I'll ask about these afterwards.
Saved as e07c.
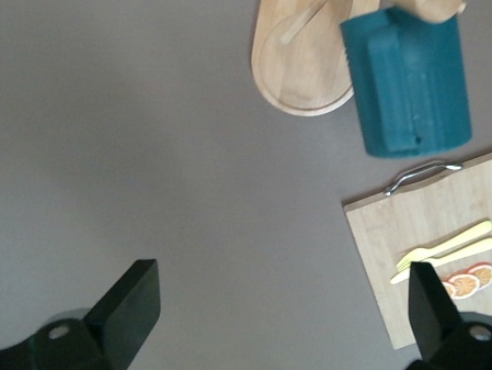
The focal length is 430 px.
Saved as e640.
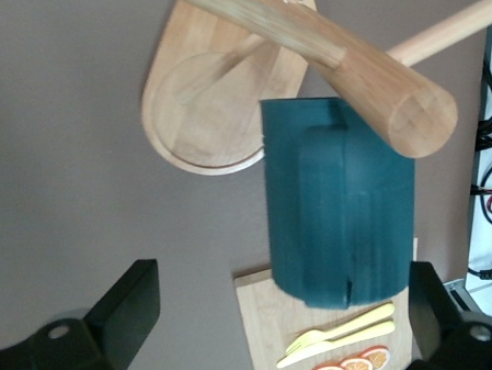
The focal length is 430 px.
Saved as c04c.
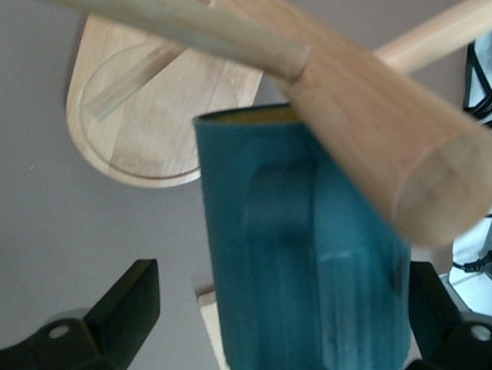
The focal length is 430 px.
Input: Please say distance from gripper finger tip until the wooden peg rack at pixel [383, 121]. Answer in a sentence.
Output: The wooden peg rack at pixel [383, 121] lies roughly 0.110 metres from the fingertips.
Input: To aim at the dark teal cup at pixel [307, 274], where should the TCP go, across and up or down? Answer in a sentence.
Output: Depth aside, aligning with the dark teal cup at pixel [307, 274] needs a move of 0.010 metres to the right and 0.026 metres up.
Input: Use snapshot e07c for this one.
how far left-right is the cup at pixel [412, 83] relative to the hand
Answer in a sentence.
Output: Centering the tool tip on the cup at pixel [412, 83] calls for a sideways translation of 0.071 metres to the right.
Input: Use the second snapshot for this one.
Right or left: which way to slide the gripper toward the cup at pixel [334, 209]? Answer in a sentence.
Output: To grasp the cup at pixel [334, 209], the jaws have to slide right.
